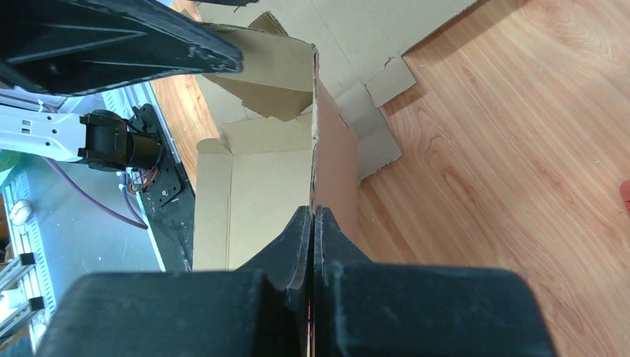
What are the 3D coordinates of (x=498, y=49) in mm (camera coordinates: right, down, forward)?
(217, -147, 365)

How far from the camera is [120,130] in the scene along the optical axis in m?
0.50

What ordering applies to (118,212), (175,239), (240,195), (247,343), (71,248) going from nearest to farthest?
(247,343)
(240,195)
(175,239)
(118,212)
(71,248)

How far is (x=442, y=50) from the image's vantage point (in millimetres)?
393

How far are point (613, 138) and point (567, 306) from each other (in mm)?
175

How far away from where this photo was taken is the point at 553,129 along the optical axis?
33.7 centimetres

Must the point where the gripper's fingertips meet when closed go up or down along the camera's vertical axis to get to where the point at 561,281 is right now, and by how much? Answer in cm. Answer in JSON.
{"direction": "down", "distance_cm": 9.0}

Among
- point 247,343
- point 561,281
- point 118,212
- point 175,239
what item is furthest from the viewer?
point 118,212

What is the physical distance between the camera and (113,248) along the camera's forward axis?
630 mm

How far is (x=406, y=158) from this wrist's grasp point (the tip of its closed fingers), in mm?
285

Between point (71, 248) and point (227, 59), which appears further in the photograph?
point (71, 248)

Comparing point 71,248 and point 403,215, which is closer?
point 403,215

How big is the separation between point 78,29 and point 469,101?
37.8cm

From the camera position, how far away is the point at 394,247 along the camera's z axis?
0.40 meters

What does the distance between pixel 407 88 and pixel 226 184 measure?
0.29 metres

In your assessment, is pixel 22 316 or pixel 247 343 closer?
pixel 247 343

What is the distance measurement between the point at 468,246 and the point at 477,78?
0.20 m

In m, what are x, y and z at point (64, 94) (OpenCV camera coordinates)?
(-0.104, -0.034, 0.133)

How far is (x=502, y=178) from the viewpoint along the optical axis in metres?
0.35

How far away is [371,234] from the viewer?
41.4 centimetres

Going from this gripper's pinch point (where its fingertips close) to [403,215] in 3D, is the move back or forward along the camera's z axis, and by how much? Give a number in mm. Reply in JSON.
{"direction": "forward", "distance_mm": 248}

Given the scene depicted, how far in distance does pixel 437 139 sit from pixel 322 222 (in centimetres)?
31.4

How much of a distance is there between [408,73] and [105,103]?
0.63m

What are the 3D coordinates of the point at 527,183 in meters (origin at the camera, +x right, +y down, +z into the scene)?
(0.234, 0.007, 0.344)

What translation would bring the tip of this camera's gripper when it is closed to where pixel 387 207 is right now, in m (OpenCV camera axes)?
(0.103, 0.021, 0.258)

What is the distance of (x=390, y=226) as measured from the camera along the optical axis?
1.325 ft

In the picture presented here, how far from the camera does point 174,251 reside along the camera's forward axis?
0.56 metres
